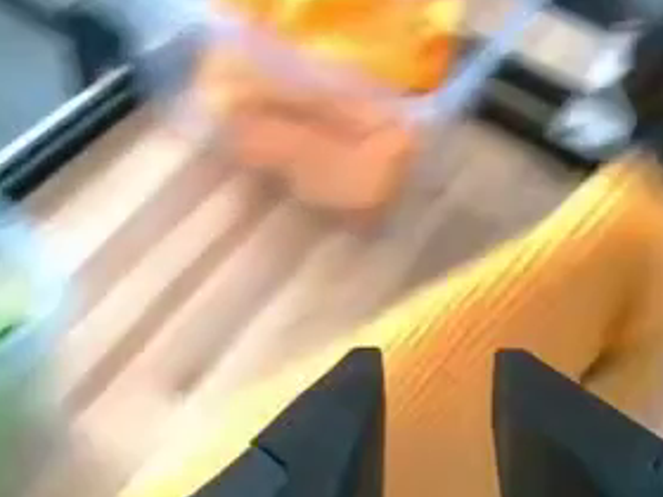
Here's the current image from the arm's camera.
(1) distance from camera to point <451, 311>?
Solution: 0.146 metres
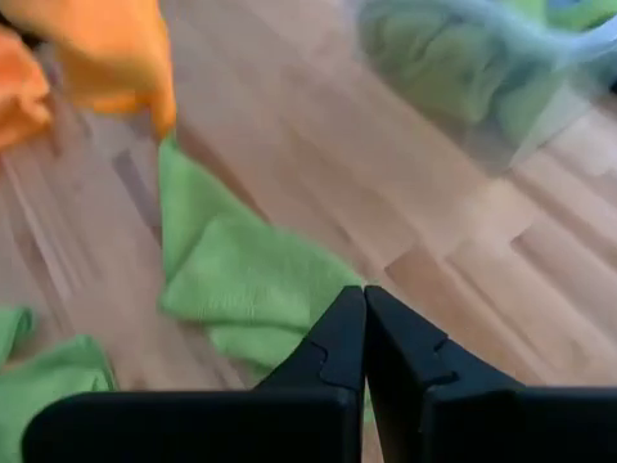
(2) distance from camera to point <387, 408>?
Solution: 0.079 metres
